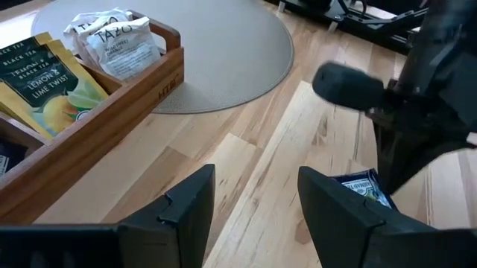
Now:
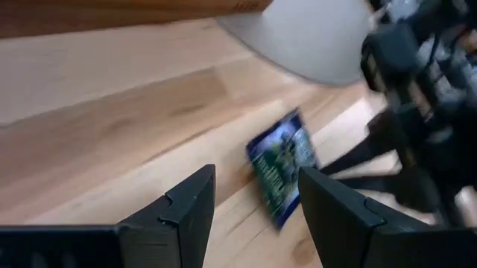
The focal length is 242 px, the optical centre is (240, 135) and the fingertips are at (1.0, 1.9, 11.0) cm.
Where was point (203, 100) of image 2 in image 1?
[172, 173]
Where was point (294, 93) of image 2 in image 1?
[239, 118]
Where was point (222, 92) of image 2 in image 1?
[182, 158]
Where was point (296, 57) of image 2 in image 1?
[229, 92]
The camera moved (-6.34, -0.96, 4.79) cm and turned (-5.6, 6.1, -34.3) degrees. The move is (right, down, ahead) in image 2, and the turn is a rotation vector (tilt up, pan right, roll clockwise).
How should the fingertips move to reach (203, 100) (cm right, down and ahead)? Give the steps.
Same point in image 1: (172, 173)
Lens distortion: small
With the camera's turn undone = (172, 173) rotated by (5.6, -6.1, 34.3) degrees = (142, 97)
Shift in x = 142 - 203 = -61 px
Pixels from centre = 142 - 240 = -98 px
Depth = (focal length · move right - pixels from centre · move ahead) / shift = (242 · (-6.34) - (-98) · 4.79) / (-61) = (-1534.28 - (-469.42)) / (-61) = -1064.86 / (-61) = 17.5 cm
Right of the camera = (x - centre x) · depth / focal length = (203 - 240) · 17.5 / 242 = -2.7 cm
Down from the camera = (y - centre y) · depth / focal length = (100 - 135) · 17.5 / 242 = -2.5 cm
From the fingertips = (right, down, depth) - fingertips = (-2.7, -2.5, 17.5) - (1.0, 1.9, 11.0) = (-3.7, -4.4, 6.5) cm
Would the fingertips close on that exact spot? no
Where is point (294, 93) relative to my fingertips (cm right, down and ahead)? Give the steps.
Same point in image 1: (239, 118)
Lens distortion: small
With the camera's turn undone = (239, 118) rotated by (5.6, -6.1, 34.3) degrees = (231, 90)
Shift in x = 231 - 294 = -63 px
Pixels from centre = 231 - 240 = -9 px
Depth = (focal length · move right - pixels from centre · move ahead) / shift = (242 · (-6.34) - (-9) · 4.79) / (-63) = (-1534.28 - (-43.11)) / (-63) = -1491.17 / (-63) = 23.7 cm
Right of the camera = (x - centre x) · depth / focal length = (294 - 240) · 23.7 / 242 = 5.3 cm
Down from the camera = (y - centre y) · depth / focal length = (93 - 135) · 23.7 / 242 = -4.1 cm
From the fingertips = (right, down, depth) - fingertips = (5.3, -4.1, 23.7) - (1.0, 1.9, 11.0) = (4.3, -6.0, 12.7) cm
Would the fingertips close on that exact spot? no
